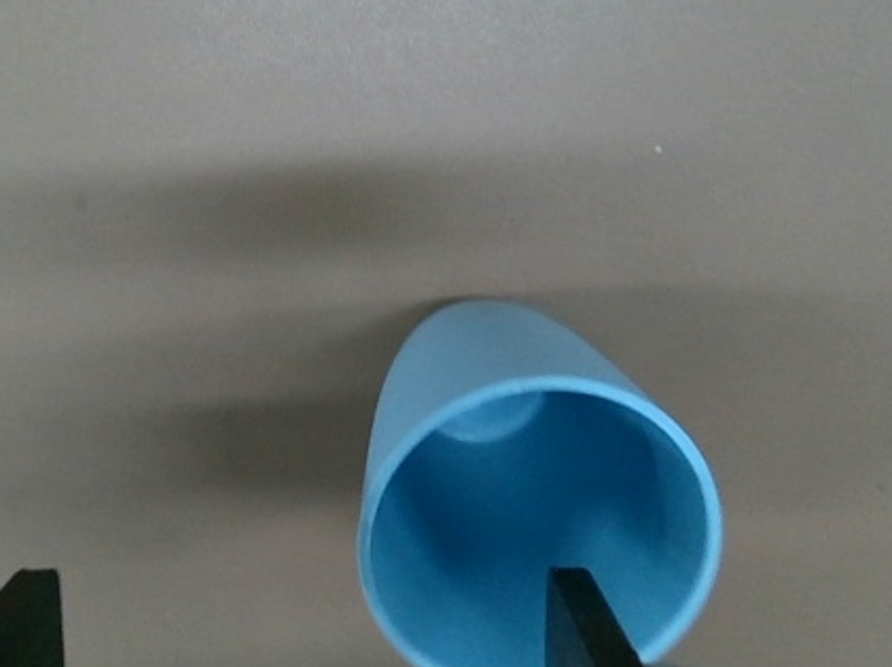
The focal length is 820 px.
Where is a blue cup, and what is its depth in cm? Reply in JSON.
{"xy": [518, 462], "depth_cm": 27.1}
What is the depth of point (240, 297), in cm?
27.3
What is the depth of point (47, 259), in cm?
27.0
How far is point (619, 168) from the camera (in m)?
0.261
